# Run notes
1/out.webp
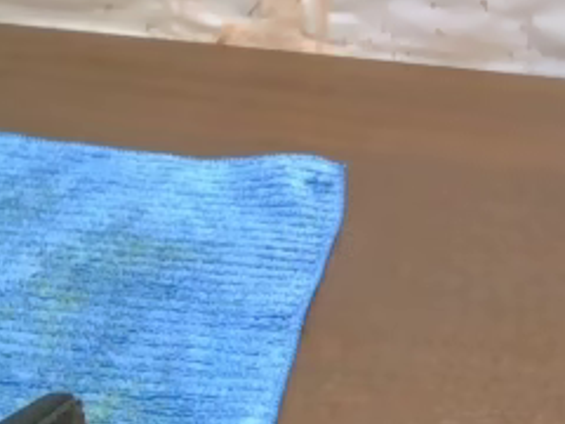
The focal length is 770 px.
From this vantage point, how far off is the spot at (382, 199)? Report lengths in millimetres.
444 mm
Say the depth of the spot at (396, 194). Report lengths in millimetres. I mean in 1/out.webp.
448 mm
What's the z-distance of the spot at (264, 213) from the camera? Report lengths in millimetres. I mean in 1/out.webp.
426 mm
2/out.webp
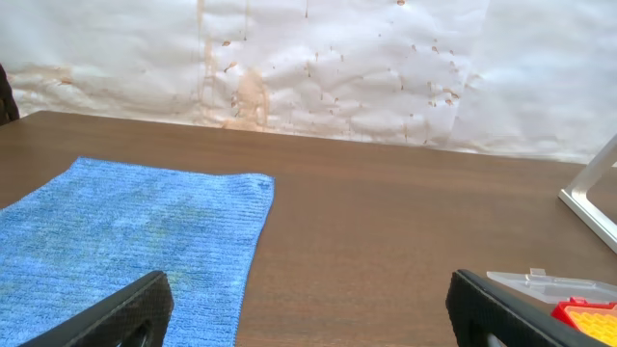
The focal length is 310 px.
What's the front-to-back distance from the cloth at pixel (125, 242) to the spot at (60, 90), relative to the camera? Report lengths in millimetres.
275 mm
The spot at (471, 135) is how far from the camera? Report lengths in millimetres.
614 mm
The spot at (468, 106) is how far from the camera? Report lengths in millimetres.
588 mm
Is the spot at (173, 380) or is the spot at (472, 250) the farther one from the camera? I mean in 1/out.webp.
the spot at (472, 250)
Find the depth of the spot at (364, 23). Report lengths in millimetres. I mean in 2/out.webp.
533 mm
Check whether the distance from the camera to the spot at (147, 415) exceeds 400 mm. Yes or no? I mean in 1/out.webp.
no
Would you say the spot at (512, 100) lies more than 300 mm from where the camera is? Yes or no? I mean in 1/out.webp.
yes
